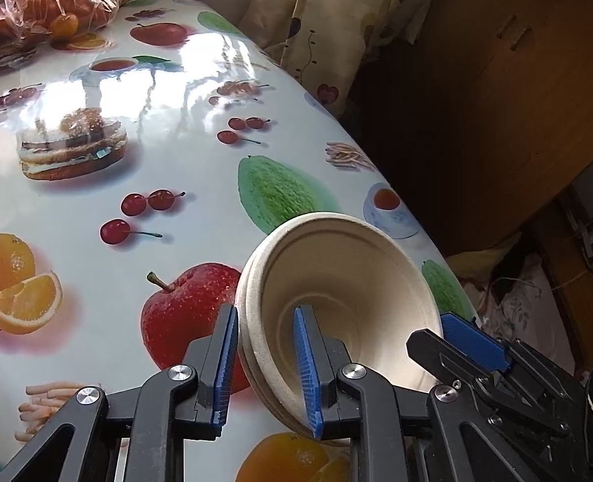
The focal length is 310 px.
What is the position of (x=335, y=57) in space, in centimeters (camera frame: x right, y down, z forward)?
(8.3, -34.5, 50.4)

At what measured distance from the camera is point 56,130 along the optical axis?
0.604 ft

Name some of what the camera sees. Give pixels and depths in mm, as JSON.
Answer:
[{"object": "nested bowls", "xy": [345, 295], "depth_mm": 202}, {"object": "tablecloth", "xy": [77, 161], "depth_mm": 183}]

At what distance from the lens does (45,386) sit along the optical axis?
0.357 feet

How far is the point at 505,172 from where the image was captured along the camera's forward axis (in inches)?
28.19

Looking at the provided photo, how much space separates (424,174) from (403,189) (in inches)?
3.83

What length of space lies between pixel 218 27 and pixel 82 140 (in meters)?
0.317

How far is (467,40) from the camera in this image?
2.166 feet

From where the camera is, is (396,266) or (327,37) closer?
(396,266)

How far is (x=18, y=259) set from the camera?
0.131m

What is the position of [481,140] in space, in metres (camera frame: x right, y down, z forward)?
(0.548, -0.285, 0.744)

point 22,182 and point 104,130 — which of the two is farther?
point 104,130

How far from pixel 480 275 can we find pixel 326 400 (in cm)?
99.8

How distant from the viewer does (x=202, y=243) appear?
202 millimetres

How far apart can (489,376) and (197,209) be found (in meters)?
0.215

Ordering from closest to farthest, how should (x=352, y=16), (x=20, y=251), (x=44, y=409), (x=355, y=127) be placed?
(x=44, y=409)
(x=20, y=251)
(x=352, y=16)
(x=355, y=127)

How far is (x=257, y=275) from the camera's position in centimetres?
13.6

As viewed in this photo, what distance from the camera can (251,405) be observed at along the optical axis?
16.2 cm
